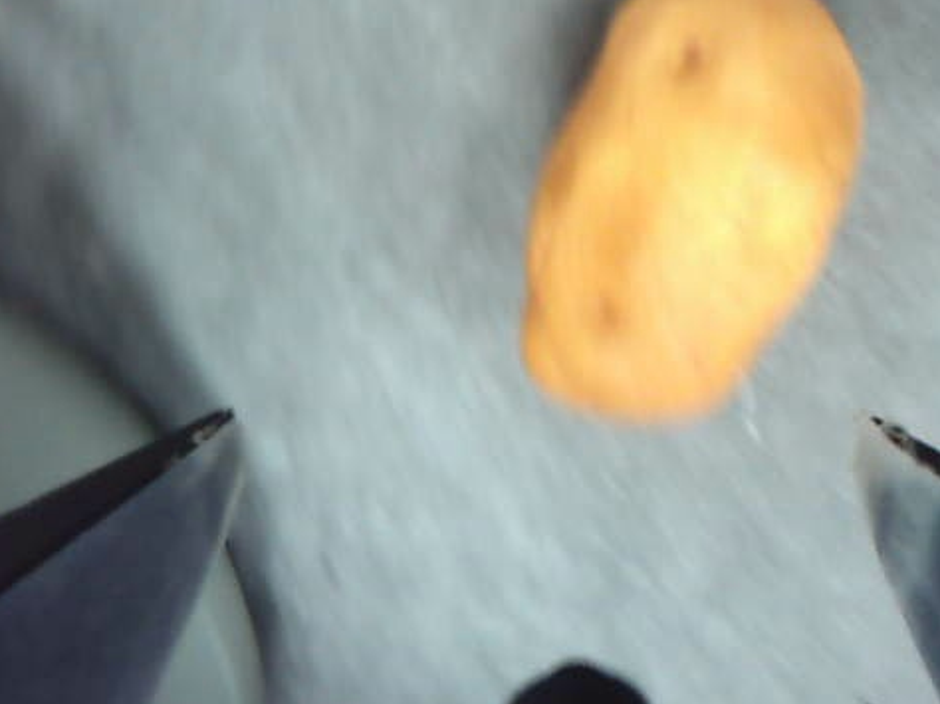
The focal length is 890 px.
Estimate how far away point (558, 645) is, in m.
0.275
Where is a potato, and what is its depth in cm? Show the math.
Pixel: (699, 171)
Opposite edges: (559, 135), (821, 259)
Size in the image = √((821 − 559)² + (259 − 135)²) = 290 px
Actual size ≈ 5.7 cm
Depth = focal length × actual size / size in the image = 890 × 5.7 / 290 = 17.5 cm
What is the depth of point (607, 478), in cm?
25.0
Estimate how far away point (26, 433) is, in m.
0.234
